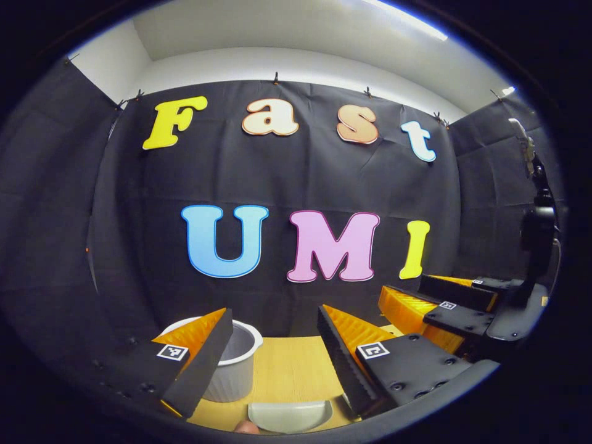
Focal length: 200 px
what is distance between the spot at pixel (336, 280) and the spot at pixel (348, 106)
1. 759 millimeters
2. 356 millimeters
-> 1
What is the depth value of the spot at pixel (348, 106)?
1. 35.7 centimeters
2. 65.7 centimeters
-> 2
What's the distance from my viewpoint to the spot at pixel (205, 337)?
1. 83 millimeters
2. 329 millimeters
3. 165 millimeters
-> 1
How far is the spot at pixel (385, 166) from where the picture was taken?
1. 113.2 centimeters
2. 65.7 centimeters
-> 2
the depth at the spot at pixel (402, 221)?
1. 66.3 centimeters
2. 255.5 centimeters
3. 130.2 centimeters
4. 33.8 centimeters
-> 1
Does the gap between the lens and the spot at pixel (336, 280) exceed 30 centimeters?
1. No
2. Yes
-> 2
